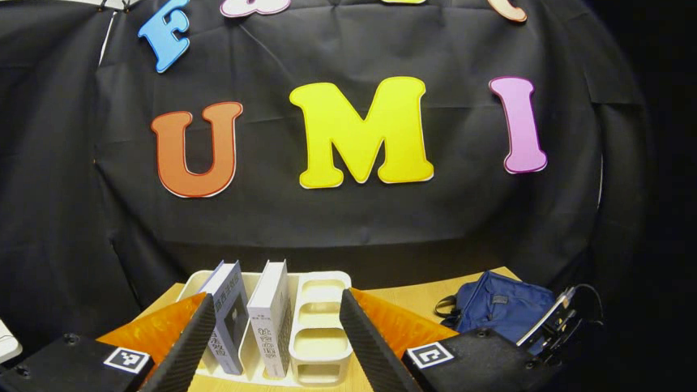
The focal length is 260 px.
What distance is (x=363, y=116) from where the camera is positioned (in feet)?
1.99

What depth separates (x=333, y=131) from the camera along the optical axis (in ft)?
1.99

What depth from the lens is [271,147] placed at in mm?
610

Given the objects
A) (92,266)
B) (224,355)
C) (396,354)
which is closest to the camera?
(396,354)

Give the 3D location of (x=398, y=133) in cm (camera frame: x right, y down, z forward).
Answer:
(12.9, -17.1, 61.3)

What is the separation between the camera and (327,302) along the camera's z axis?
0.41 meters

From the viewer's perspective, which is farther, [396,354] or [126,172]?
[126,172]

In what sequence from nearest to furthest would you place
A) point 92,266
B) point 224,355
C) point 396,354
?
1. point 396,354
2. point 224,355
3. point 92,266

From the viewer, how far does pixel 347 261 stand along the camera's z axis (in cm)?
67.6

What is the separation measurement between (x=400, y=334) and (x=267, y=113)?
62.7 cm

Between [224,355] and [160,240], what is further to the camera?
[160,240]

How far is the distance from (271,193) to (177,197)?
0.941ft

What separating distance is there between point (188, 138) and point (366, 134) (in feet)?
1.58

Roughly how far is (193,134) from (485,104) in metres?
0.81

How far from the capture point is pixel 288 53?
568 millimetres

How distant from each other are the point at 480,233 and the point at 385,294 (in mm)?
332

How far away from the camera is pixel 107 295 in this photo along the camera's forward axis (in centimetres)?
54.8

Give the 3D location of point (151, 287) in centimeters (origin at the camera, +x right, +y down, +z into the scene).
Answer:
(-68.7, 40.0, 67.9)

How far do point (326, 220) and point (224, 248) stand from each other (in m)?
0.30

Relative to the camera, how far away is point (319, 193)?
25.08 inches

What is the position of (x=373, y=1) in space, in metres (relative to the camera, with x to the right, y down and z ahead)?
(0.122, -0.614, 0.533)

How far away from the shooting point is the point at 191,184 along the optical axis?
0.61 meters

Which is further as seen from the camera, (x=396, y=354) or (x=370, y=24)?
(x=370, y=24)
